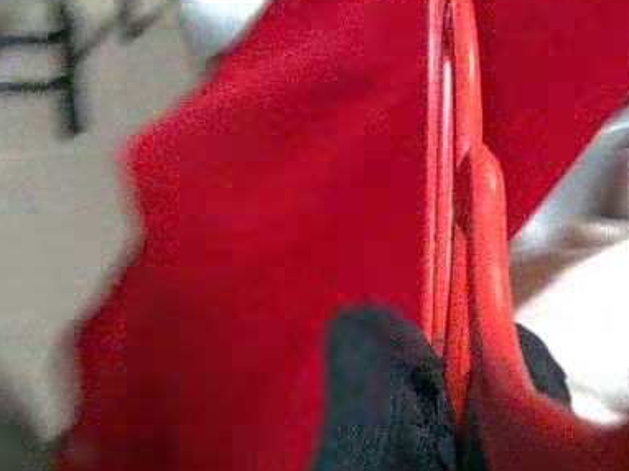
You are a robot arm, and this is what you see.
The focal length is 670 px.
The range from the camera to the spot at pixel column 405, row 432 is 65 mm.
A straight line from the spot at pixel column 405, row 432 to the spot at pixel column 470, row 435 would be 10 mm long.
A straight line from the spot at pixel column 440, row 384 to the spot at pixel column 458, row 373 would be 12 mm long.
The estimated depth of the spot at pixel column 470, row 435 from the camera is 71 mm.
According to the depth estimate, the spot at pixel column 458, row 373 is 82 mm from the camera.
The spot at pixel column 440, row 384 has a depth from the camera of 71 mm.
